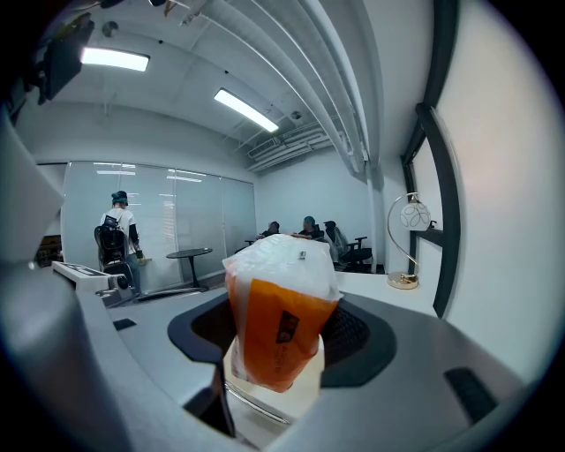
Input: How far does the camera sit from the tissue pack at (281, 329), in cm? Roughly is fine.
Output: around 7 cm
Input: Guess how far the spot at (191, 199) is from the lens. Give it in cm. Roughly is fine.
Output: around 251 cm
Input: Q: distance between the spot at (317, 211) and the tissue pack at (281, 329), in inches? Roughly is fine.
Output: around 121 in
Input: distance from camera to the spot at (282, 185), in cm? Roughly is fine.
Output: around 352 cm
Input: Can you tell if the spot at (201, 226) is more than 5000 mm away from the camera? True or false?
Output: false
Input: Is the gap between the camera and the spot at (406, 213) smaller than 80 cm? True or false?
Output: true
